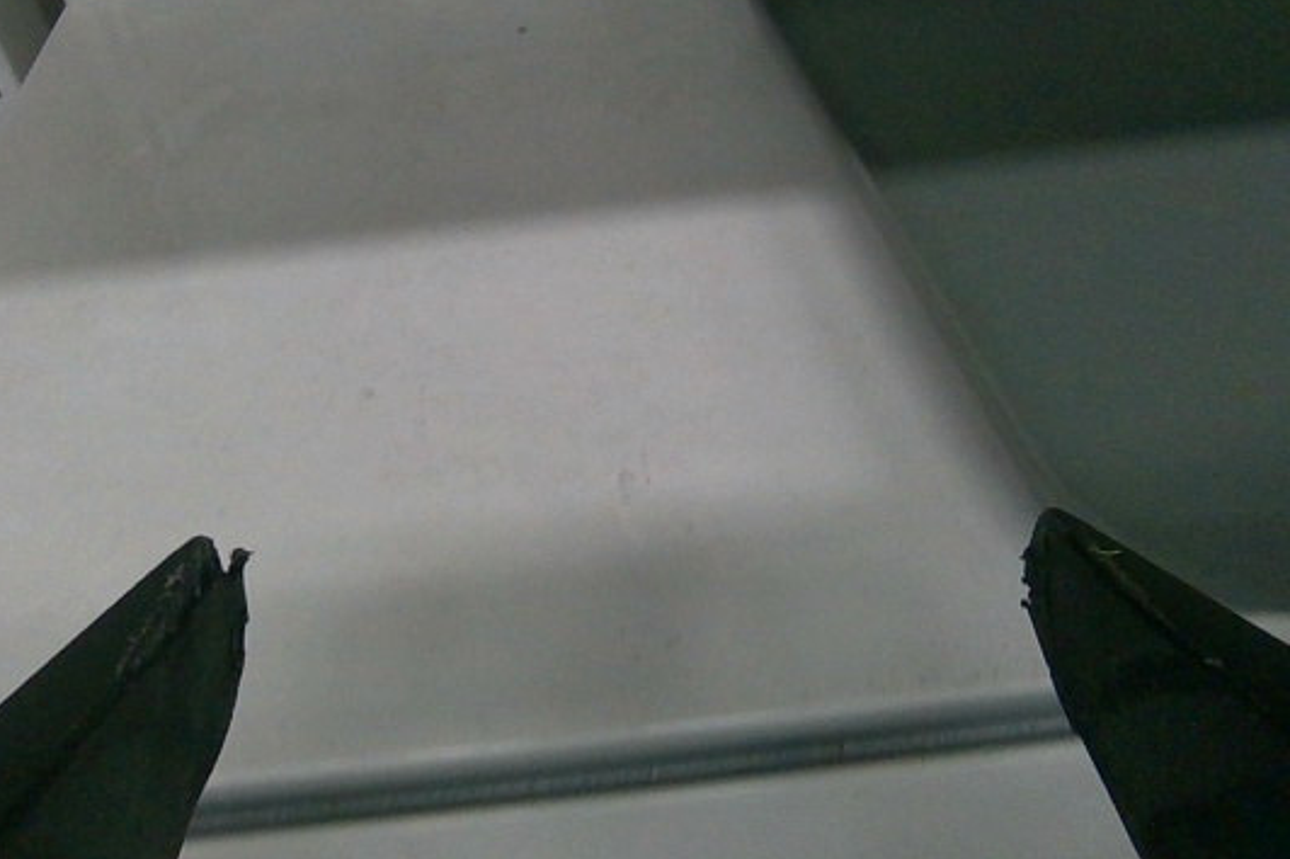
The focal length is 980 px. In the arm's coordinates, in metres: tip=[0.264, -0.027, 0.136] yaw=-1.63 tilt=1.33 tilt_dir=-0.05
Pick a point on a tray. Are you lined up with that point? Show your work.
Tray: at (1097, 219)
Where the gripper would land if it went straight down: (619, 837)
Error right in the image ≈ 0.130 m
Error up in the image ≈ 0.134 m
Image right, in the arm's axes = (cos(yaw), sin(yaw)) = (cos(-1.63), sin(-1.63)) = (-0.059, -0.998)
Image up, in the arm's axes = (-sin(yaw), cos(yaw)) = (0.998, -0.059)
Move = error right · image right + error up · image up = 0.130 · (-0.059, -0.998) + 0.134 · (0.998, -0.059) = (0.126, -0.138) m
Target = tip + move = (0.264, -0.027) + (0.126, -0.138) = (0.390, -0.165) m
Length of the move = √(0.126² + (-0.138)²) = 0.187 m
Lined up (within 0.02 m)? 0.187 ≥ 0.02, so no
